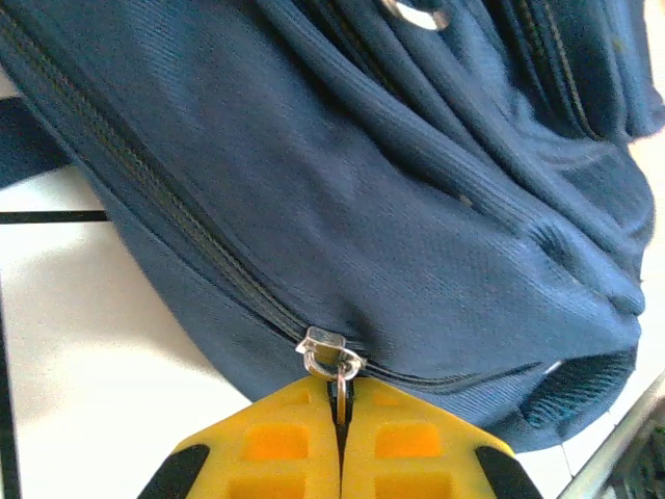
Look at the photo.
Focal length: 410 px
If you measured straight from the spot at <131, 373> to the spot at <632, 398> with a ruler, what would you get?
Approximately 18 inches.
distance camera the spot at <632, 398>
Approximately 15 inches.
How far back from the lens is the spot at <446, 264>?
Approximately 4 inches.
How far back from the lens is the spot at <131, 373>?
Approximately 5 inches.
